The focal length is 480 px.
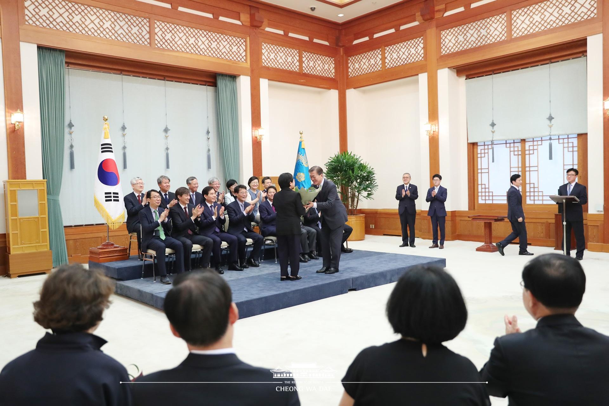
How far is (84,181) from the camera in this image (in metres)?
7.97

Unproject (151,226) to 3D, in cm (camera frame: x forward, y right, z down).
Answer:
(553, -178, 27)

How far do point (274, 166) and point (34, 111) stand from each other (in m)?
4.91

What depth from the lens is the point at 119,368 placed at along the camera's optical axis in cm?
128

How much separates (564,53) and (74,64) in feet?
27.3

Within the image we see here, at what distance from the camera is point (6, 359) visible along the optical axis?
11.3ft

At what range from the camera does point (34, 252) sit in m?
6.90

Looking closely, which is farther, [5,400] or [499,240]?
[499,240]

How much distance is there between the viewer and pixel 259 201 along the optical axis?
733 centimetres

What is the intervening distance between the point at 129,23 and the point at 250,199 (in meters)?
3.81

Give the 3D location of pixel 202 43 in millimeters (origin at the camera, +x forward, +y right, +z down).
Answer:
(9047, -1939, -3015)

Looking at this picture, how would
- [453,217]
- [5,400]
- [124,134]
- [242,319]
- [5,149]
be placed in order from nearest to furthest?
[5,400], [242,319], [5,149], [124,134], [453,217]

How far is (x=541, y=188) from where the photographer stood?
8852 mm

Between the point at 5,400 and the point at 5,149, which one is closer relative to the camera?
the point at 5,400

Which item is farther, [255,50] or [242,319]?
[255,50]

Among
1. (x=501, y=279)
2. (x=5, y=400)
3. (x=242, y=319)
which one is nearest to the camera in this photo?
(x=5, y=400)

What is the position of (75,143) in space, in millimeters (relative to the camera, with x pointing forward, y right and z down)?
(7844, -3771, -977)

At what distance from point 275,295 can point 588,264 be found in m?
4.74

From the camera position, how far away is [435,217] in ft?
29.6

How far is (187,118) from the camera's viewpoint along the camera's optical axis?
9195 millimetres

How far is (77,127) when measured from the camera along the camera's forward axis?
7.88m

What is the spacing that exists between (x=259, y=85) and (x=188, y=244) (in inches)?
200

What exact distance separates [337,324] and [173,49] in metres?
6.48
